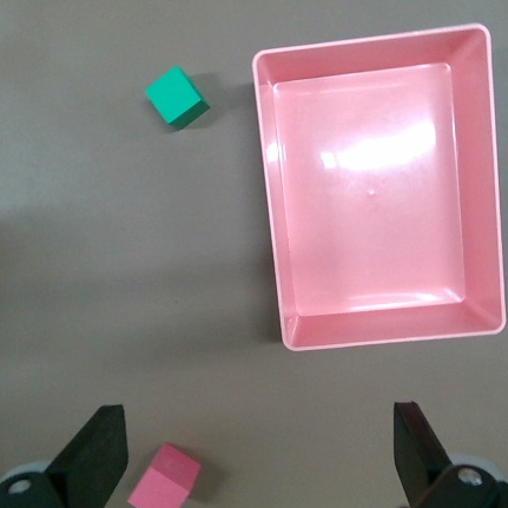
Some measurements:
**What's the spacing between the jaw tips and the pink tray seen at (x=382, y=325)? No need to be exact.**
39 cm

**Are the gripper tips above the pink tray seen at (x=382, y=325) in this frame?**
no

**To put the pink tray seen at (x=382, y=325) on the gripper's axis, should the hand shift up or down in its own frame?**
down

